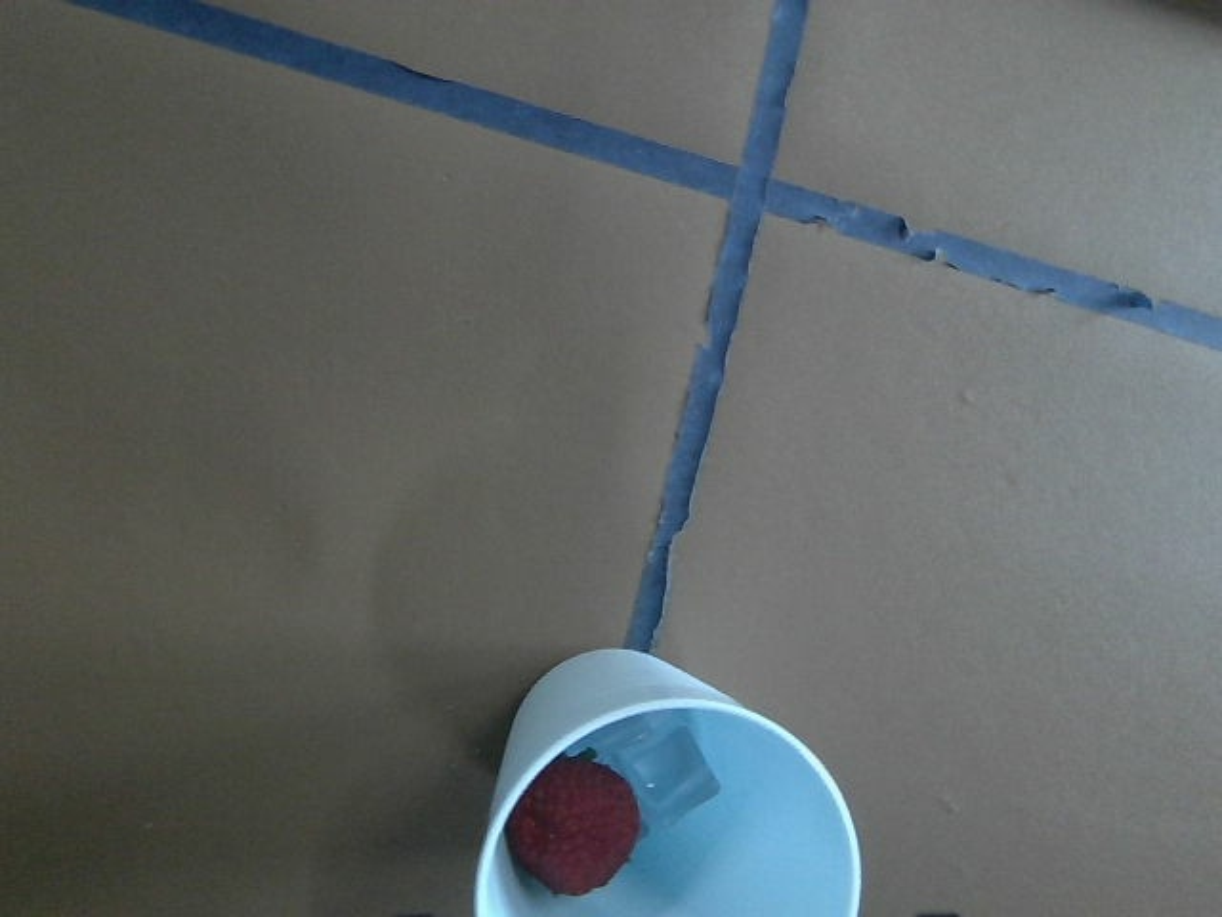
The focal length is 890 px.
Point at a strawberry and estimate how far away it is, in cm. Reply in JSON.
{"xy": [575, 822], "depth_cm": 21.9}
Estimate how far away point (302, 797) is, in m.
0.24
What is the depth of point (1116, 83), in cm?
27.0
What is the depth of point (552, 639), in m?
0.25
